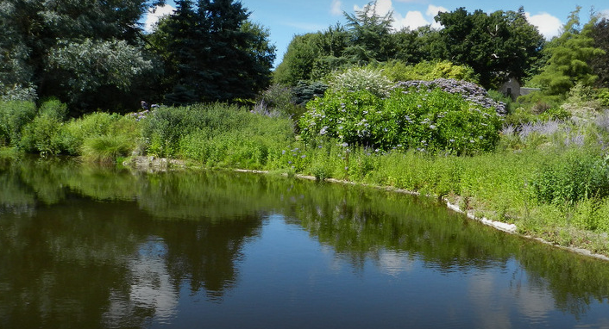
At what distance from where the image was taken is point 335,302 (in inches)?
145

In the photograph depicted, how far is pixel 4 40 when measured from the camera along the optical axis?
33.2 ft

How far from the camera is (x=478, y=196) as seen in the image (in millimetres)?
6898

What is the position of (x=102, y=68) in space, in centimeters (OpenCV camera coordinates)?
(-531, -254, 1350)

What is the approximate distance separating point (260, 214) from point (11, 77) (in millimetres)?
7098

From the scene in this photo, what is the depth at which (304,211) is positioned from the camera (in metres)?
6.81

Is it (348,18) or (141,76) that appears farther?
(348,18)

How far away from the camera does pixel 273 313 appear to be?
345 centimetres

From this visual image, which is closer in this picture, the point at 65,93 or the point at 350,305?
the point at 350,305

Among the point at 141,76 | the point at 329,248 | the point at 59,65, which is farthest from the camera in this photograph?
the point at 141,76

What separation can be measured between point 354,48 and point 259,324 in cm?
2044

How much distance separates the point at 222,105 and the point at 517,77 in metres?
23.0

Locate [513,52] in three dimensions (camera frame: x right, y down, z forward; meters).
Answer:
(11.94, -6.36, 28.28)

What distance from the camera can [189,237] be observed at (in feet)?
17.5

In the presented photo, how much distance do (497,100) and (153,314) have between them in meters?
16.4

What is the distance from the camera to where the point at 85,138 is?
39.1ft

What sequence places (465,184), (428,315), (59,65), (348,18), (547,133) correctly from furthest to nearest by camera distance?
(348,18)
(59,65)
(547,133)
(465,184)
(428,315)

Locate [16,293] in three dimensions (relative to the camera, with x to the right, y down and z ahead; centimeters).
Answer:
(-201, 90, 372)

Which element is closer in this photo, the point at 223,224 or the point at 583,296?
the point at 583,296

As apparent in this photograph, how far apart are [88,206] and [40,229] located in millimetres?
1210

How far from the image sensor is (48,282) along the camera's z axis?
12.9 feet

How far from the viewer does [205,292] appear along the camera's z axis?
3.82 m

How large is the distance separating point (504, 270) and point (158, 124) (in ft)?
29.1
